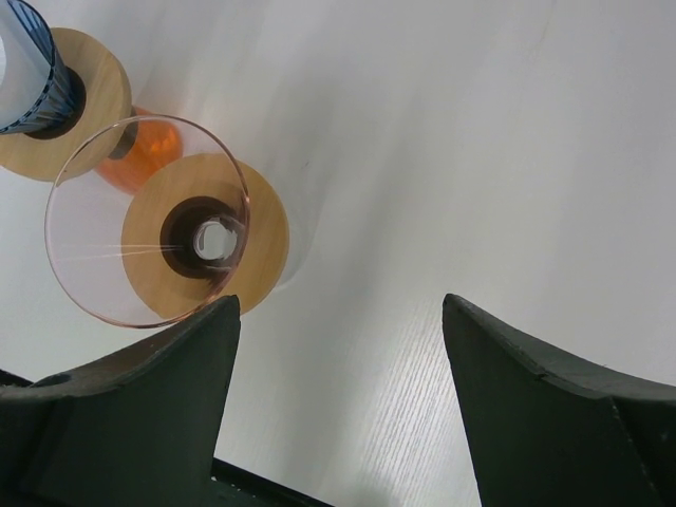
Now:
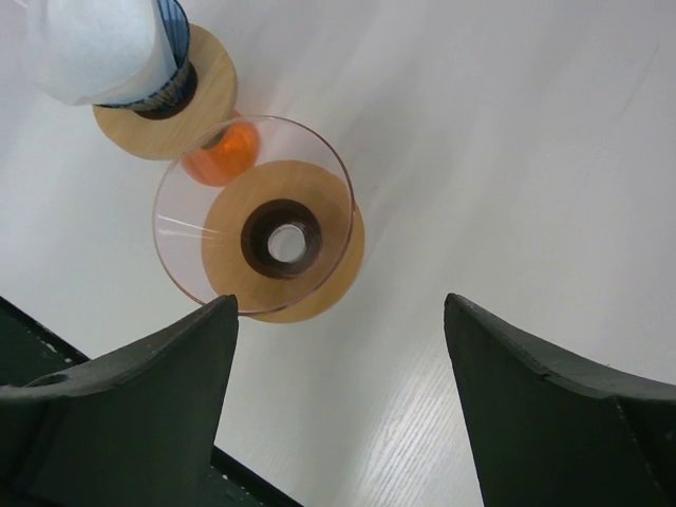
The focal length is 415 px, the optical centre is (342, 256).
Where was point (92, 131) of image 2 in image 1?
hidden
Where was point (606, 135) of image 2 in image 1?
[528, 66]
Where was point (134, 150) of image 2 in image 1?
[35, 175]
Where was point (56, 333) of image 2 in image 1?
[15, 373]
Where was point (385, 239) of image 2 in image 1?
[326, 214]
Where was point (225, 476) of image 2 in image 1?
[214, 478]
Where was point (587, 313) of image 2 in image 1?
[537, 248]
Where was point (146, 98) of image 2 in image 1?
[21, 119]
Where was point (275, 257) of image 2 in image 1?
[202, 256]
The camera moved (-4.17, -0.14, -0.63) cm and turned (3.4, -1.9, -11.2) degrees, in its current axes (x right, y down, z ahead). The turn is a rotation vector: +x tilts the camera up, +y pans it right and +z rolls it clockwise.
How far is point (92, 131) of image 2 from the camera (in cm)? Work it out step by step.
Match in image 1: hidden, so can't triangulate
Depth ~ 49.2 cm
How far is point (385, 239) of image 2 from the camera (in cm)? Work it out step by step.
Match in image 1: (326, 214)
Lens distortion: small
With the camera's turn undone = (326, 214) rotated by (-3.4, 1.9, 11.2) degrees = (346, 238)
Parallax in x = 346 - 385 = -39 px
Pixels from centre = 346 - 342 = 4 px
Depth = (focal length * move right - pixels from centre * move ahead) / parallax = (415 * (-4.17) - 4 * (-0.63)) / (-39) = (-1730.55 - (-2.52)) / (-39) = -1728.03 / (-39) = 44.3 cm
